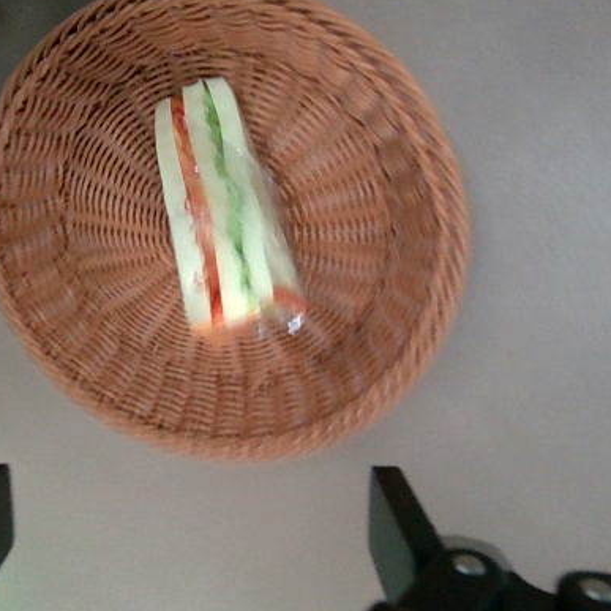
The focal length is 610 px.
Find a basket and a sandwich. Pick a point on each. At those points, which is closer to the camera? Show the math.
Basket: at (62, 338), depth ≈ 41.8 cm
Sandwich: at (223, 220), depth ≈ 30.2 cm
Depths: 30.2 < 41.8
Answer: sandwich
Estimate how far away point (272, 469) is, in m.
0.468
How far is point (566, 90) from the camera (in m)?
0.344
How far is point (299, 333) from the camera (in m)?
0.412
